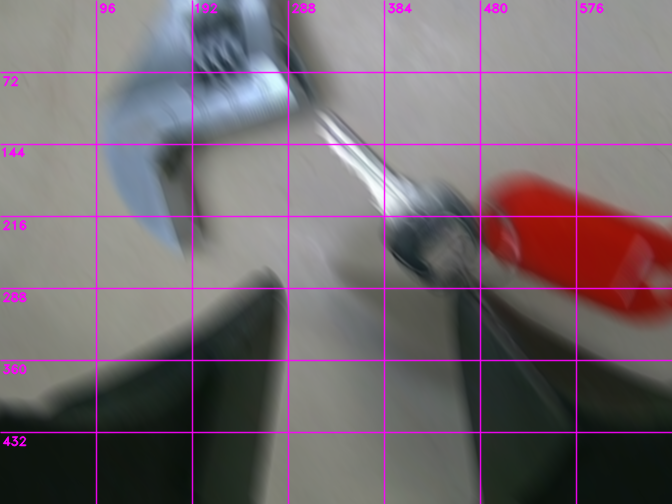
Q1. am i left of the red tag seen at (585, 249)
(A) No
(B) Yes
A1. (B) Yes

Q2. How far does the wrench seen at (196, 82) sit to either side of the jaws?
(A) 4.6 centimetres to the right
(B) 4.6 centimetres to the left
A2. (B) 4.6 centimetres to the left

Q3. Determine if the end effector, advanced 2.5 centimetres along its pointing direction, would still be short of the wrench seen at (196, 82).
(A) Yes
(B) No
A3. (A) Yes

